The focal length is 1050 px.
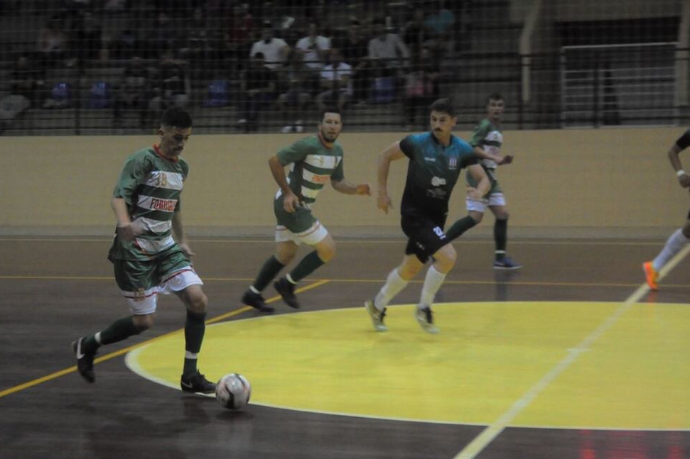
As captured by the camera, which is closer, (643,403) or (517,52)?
(643,403)

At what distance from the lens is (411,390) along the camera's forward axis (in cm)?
707

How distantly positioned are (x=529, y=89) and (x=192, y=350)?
44.6 feet

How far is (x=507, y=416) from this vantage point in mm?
6272

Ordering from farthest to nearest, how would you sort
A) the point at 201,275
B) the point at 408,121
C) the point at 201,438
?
the point at 408,121 > the point at 201,275 > the point at 201,438

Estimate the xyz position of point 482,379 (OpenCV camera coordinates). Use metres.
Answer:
(0.97, 1.06, 7.38)

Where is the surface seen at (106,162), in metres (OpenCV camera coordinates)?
(-4.71, -1.33, 20.66)

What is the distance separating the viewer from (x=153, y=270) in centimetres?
703

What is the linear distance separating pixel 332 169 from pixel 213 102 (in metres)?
10.3

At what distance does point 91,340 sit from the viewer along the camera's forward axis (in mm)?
7342

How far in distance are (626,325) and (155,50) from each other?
14.2m

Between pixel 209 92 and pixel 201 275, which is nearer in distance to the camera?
pixel 201 275

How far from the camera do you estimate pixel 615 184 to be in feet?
59.6

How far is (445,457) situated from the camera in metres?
5.42

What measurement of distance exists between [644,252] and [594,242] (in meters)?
1.57

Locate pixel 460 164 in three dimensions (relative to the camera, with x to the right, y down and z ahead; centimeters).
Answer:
(101, -57, 917)

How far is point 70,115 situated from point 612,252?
11329 millimetres

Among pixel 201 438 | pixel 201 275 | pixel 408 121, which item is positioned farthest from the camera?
pixel 408 121

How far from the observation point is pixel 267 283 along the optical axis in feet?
35.1

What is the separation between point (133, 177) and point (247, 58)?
1412 centimetres

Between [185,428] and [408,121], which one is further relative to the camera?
[408,121]

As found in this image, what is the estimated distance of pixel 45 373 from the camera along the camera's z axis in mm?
7869

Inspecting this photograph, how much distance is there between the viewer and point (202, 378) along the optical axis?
689 centimetres
